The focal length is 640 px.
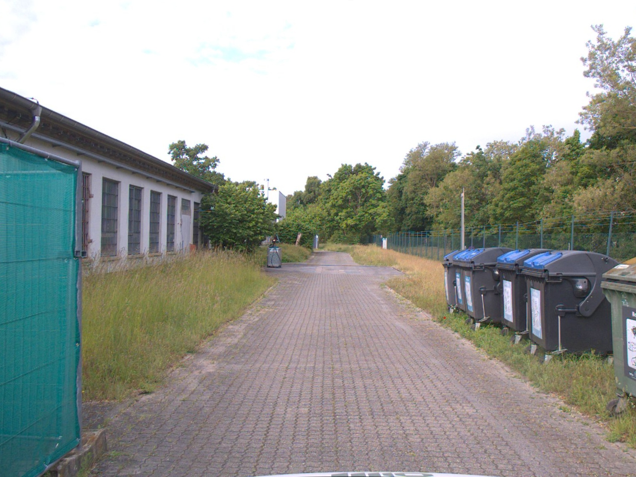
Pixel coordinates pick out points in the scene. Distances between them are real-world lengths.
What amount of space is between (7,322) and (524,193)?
200ft

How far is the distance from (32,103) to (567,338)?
1087 cm

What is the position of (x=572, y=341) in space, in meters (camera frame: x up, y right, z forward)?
(-1.21, 3.12, 7.76)

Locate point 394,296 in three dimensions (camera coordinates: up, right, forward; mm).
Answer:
(-1757, 2444, 20326)

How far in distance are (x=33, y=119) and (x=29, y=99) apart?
848mm

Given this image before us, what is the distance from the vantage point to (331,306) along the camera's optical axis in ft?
55.4

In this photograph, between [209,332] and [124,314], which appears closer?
[124,314]

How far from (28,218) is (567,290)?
6.29 m

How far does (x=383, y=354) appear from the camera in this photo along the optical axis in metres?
9.24

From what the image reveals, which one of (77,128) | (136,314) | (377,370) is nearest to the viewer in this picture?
(377,370)

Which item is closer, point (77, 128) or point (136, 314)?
point (136, 314)

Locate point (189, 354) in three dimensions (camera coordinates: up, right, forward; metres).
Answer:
(-1.51, -1.76, 8.89)

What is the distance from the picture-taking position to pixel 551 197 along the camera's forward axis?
56.6 meters

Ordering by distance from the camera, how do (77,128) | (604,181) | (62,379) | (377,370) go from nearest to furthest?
(62,379)
(377,370)
(77,128)
(604,181)

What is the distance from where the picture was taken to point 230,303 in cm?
1477

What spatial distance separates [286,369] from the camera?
796 centimetres

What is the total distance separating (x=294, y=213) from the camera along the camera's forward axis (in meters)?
77.1

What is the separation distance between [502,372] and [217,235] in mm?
24032

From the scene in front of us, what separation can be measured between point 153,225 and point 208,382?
18130mm

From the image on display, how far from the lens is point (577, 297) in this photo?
770 centimetres

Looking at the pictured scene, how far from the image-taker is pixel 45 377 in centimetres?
384

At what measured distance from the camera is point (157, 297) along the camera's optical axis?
33.4ft
